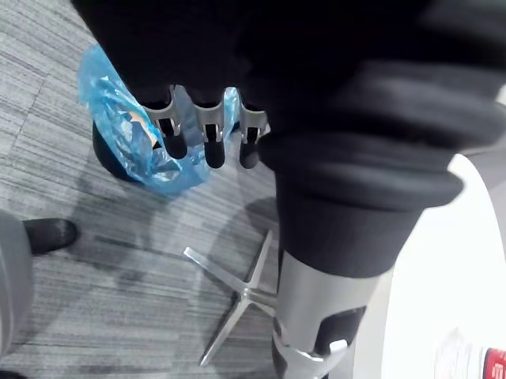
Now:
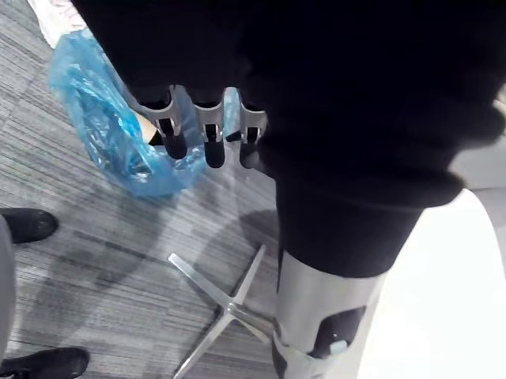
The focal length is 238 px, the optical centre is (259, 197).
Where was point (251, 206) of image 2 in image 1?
[255, 195]
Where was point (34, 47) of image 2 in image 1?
[34, 61]
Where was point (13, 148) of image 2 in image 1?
[27, 162]
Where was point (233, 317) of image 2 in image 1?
[250, 301]
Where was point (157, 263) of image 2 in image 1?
[174, 258]
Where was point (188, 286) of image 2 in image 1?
[204, 276]
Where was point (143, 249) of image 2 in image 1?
[159, 246]
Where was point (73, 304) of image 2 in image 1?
[101, 304]
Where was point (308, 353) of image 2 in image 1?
on the gripper
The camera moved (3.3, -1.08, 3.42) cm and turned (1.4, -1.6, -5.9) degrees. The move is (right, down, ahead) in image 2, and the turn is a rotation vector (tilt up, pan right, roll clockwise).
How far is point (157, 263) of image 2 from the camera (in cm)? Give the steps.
Same point in image 1: (174, 258)
Lens distortion: small
With the camera's turn undone = (174, 258) rotated by (-1.4, 1.6, 5.9) degrees = (175, 255)
Parallax in x = 175 - 157 = 18 px
Pixels from centre = 175 - 259 = -84 px
Depth = (focal length × move right - pixels from centre × move ahead) / parallax = (238 × 3.3 - (-84) × 3.42) / 18 = (785.4 - (-287.28)) / 18 = 1072.68 / 18 = 59.6 cm
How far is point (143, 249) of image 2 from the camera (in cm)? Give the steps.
Same point in image 1: (159, 246)
Lens distortion: small
With the camera's turn undone = (159, 246) rotated by (-1.4, 1.6, 5.9) degrees = (162, 241)
Parallax in x = 162 - 143 = 19 px
Pixels from centre = 162 - 259 = -97 px
Depth = (focal length × move right - pixels from centre × move ahead) / parallax = (238 × 3.3 - (-97) × 3.42) / 19 = (785.4 - (-331.74)) / 19 = 1117.14 / 19 = 58.8 cm
